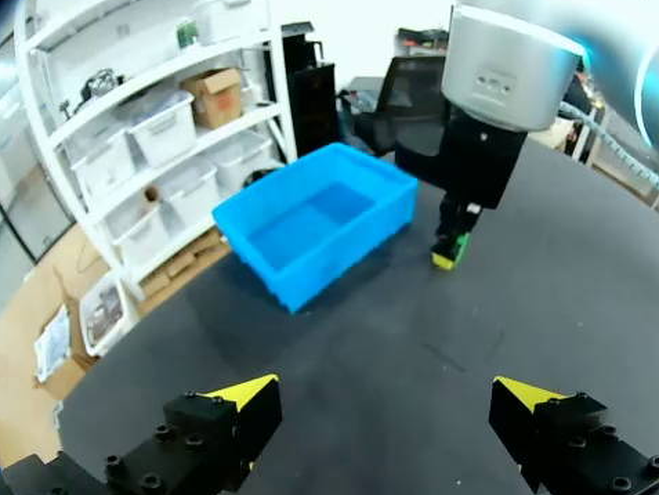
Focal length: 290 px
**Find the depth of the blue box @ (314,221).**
429 mm or so.

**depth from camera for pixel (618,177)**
Roughly 1581 mm from the viewpoint.

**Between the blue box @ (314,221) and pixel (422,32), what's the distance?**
Looks like 2477 mm.

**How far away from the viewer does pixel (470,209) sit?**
245 mm or so.

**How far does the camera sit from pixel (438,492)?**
Roughly 172 mm.

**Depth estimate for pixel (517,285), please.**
310 mm.

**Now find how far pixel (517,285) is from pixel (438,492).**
Approximately 264 mm.

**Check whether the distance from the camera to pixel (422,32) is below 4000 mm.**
Yep

